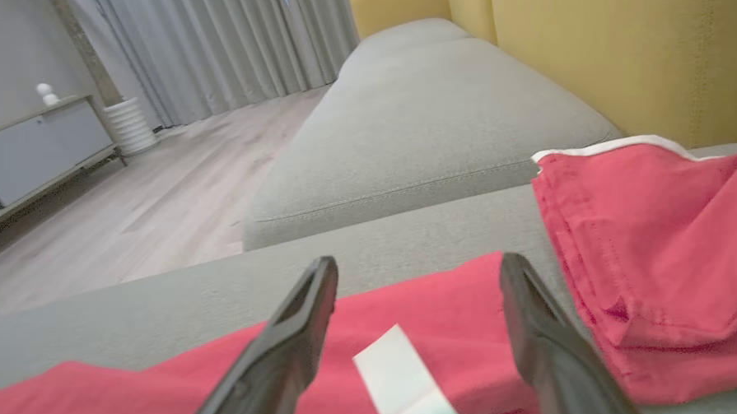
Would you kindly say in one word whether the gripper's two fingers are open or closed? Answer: Open
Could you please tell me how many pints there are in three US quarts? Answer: Six pints
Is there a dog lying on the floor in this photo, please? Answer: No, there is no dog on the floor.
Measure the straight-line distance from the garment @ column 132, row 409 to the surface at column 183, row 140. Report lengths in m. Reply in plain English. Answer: The direct distance between the garment @ column 132, row 409 and the surface at column 183, row 140 works out to 3.23 m.
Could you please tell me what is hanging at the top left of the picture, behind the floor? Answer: Grey curtains
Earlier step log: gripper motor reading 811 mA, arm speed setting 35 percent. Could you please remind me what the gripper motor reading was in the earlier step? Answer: 811 mA
